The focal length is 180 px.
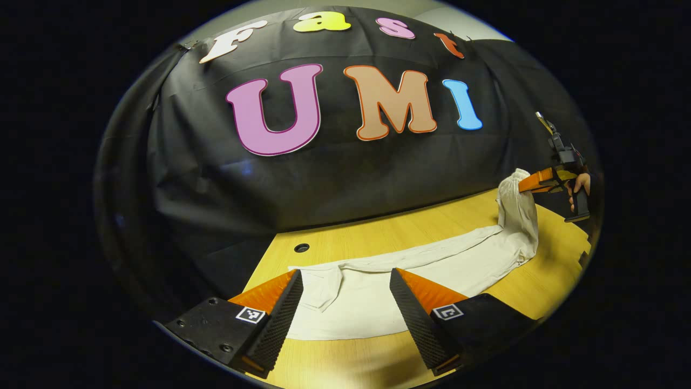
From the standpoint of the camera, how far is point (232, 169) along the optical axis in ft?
1.518

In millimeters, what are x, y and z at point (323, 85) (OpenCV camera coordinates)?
(-67, -381, 411)

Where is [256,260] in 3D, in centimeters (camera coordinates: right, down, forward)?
(-36.0, 28.4, 59.3)

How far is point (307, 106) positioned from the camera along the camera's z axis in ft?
1.408

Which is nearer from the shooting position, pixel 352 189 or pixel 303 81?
pixel 303 81

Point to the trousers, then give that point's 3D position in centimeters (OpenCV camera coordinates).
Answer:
(432, 267), at (19.2, 17.4, 31.9)

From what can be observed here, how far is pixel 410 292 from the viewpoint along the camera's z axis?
0.316ft

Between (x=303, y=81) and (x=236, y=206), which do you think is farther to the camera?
(x=236, y=206)

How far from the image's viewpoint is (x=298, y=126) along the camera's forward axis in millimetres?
450

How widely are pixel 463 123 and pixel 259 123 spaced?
0.746 meters

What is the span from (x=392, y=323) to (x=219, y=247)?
0.676 metres

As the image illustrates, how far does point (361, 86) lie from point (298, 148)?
30.0cm

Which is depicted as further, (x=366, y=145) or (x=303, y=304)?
(x=366, y=145)

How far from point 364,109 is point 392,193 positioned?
1.105 ft

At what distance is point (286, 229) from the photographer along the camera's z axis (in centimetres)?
60.8

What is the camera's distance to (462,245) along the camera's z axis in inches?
14.08

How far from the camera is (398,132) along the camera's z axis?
1.694 feet

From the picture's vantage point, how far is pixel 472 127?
1.722 ft
